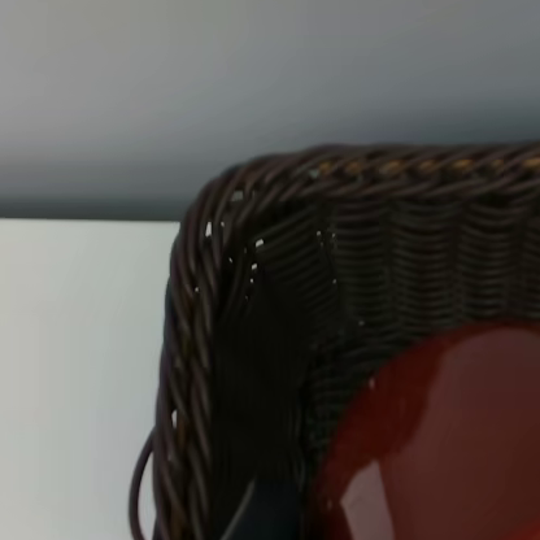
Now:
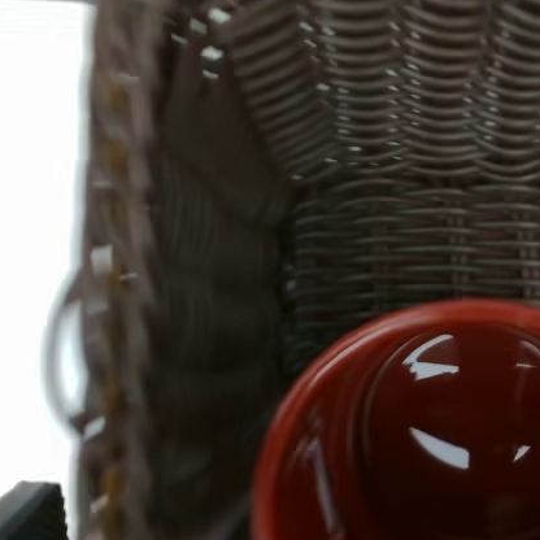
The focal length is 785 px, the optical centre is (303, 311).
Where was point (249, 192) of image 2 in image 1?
[280, 362]
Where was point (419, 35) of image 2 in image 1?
[404, 247]
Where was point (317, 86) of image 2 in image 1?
[332, 281]
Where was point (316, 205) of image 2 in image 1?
[332, 368]
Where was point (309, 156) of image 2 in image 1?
[326, 330]
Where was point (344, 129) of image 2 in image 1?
[352, 310]
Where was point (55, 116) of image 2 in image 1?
[125, 307]
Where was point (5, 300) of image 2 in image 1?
[83, 456]
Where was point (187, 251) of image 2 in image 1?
[238, 412]
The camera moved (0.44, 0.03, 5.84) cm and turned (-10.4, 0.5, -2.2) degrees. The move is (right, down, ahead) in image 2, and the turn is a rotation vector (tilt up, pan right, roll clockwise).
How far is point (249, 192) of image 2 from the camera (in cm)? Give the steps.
In image 1: (280, 362)
Lens distortion: small
Without the rotation = (280, 362) rotated by (10.4, -0.5, 2.2) degrees = (274, 218)
Shift in y = 218 - 192 = 26 px
Pixels from centre = 218 - 311 = -93 px
Depth = (focal length · move down - pixels from centre · move ahead) / shift = (785 · 0.03 - (-93) · 5.84) / 26 = (23.55 - (-543.12)) / 26 = 566.67 / 26 = 21.8 cm
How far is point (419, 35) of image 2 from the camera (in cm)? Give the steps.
In image 1: (404, 247)
Lens distortion: small
Without the rotation = (404, 247) rotated by (10.4, -0.5, 2.2) degrees = (405, 104)
Shift in y = 104 - 35 = 69 px
Pixels from centre = 104 - 311 = -207 px
Depth = (focal length · move down - pixels from centre · move ahead) / shift = (785 · 0.03 - (-207) · 5.84) / 69 = (23.55 - (-1208.88)) / 69 = 1232.43 / 69 = 17.9 cm
